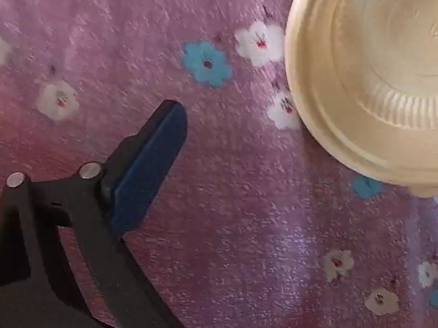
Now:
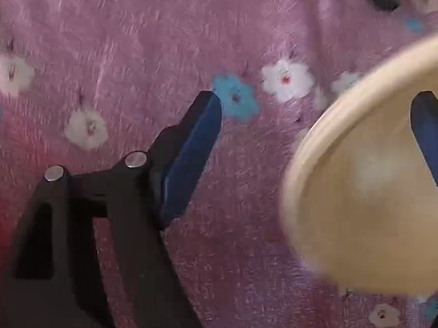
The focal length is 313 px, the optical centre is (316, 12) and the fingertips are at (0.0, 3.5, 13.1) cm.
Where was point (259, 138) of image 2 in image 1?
[233, 104]
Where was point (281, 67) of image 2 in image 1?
[256, 30]
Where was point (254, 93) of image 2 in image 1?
[227, 58]
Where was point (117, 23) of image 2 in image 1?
out of view
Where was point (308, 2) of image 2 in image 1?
out of view
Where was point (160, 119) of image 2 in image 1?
[129, 88]
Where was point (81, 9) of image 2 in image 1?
out of view
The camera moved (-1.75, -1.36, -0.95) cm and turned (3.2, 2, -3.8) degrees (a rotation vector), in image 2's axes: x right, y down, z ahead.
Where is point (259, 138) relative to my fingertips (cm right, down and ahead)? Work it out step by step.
Match in image 1: (233, 104)
Lens distortion: large, but it has little effect on this depth
Without the rotation = (233, 104) rotated by (-3.2, -2, 3.8) degrees = (213, 118)
Shift in x = 213 - 259 = -46 px
Pixels from centre = 213 - 316 = -103 px
Depth = (focal length * move right - pixels from centre * move ahead) / shift = (313 * (-1.75) - (-103) * (-0.95)) / (-46) = (-547.75 - 97.85) / (-46) = -645.6 / (-46) = 14.0 cm
Right of the camera: about -2.8 cm
Down from the camera: about 6.1 cm
Offset = (right, down, depth) - fingertips = (-2.8, 6.1, 14.0) - (0.0, 3.5, 13.1) = (-2.8, 2.6, 0.9) cm
Would closing now pinch that exact spot? no
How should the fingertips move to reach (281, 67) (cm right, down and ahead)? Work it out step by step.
Match in image 1: (256, 30)
Lens distortion: small
Without the rotation = (256, 30) rotated by (-3.2, -2, 3.8) degrees = (243, 43)
Shift in x = 243 - 281 = -38 px
Pixels from centre = 243 - 316 = -73 px
Depth = (focal length * move right - pixels from centre * move ahead) / shift = (313 * (-1.75) - (-73) * (-0.95)) / (-38) = (-547.75 - 69.35) / (-38) = -617.1 / (-38) = 16.2 cm
Right of the camera = (x - centre x) * depth / focal length = (281 - 316) * 16.2 / 313 = -1.8 cm
Down from the camera = (y - centre y) * depth / focal length = (67 - 12) * 16.2 / 313 = 2.8 cm
Offset = (right, down, depth) - fingertips = (-1.8, 2.8, 16.2) - (0.0, 3.5, 13.1) = (-1.8, -0.7, 3.1) cm
Would closing now pinch that exact spot? no
